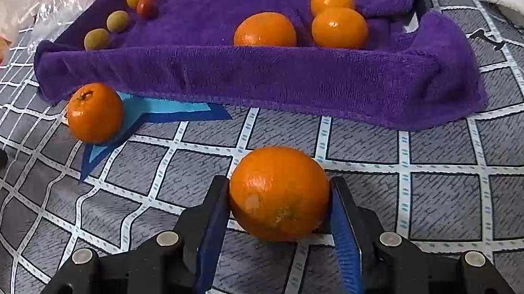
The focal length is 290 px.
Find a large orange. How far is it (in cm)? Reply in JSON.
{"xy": [279, 192], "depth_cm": 9.9}
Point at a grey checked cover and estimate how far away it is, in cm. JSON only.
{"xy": [515, 181], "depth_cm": 10.7}
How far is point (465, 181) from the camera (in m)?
0.116
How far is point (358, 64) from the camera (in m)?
0.137
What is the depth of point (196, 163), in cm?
15.4
